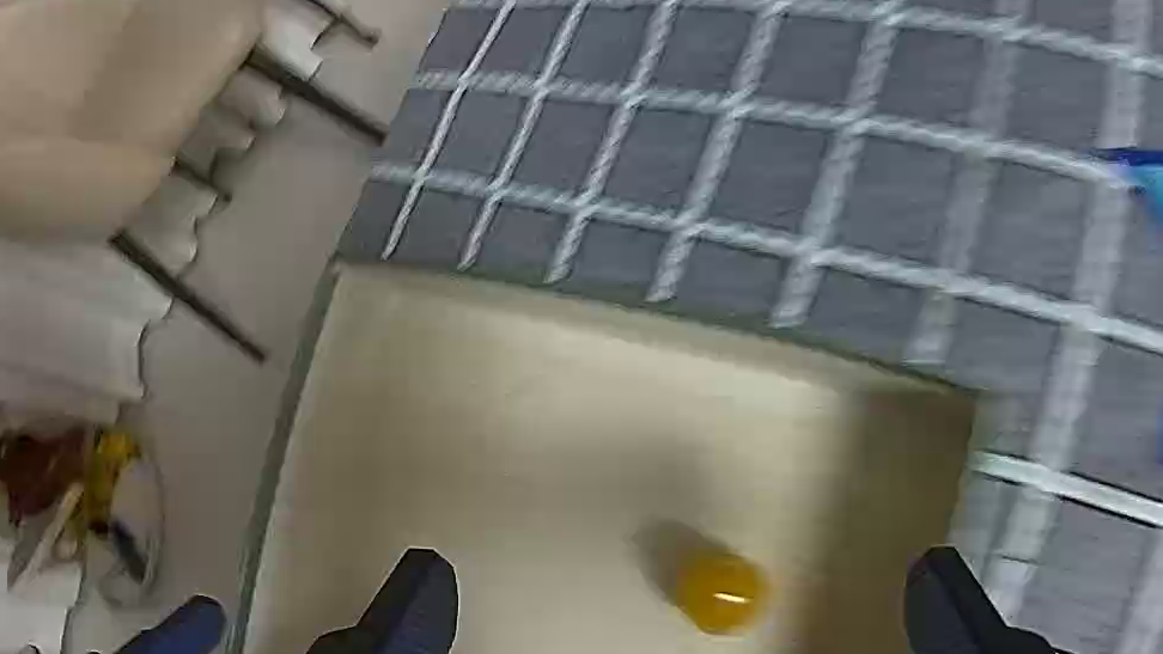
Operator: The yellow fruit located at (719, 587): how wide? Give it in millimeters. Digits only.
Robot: 22
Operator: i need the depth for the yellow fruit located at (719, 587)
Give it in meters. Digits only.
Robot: 0.173
